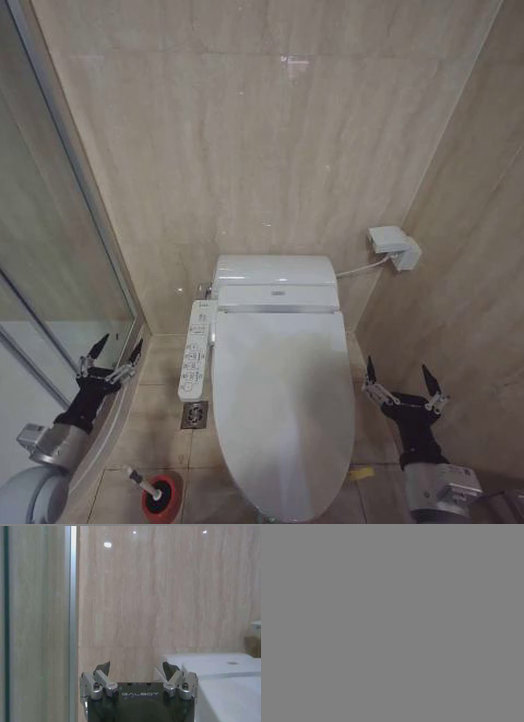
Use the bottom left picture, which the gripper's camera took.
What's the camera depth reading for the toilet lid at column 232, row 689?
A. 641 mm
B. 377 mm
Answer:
B. 377 mm
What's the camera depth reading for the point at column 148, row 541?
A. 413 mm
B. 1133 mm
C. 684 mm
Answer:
C. 684 mm
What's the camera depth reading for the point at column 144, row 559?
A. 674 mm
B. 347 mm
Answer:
A. 674 mm
